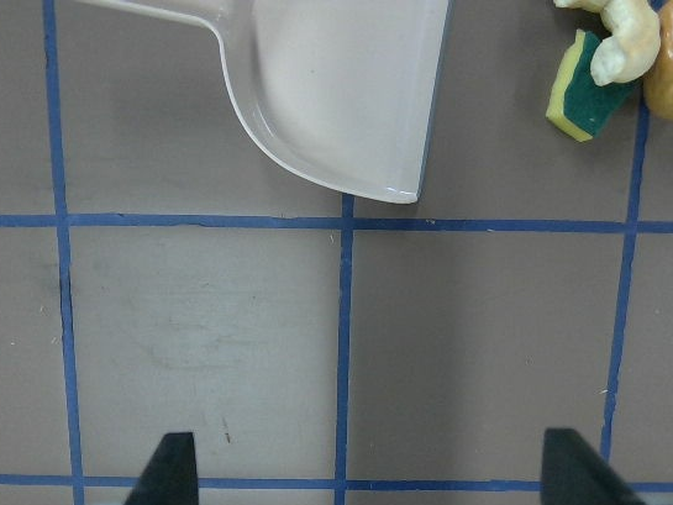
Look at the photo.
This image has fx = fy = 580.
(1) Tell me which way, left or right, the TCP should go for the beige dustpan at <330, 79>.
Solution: Left, that's it.
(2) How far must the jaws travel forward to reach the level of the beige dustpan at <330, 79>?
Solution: 0.336 metres more.
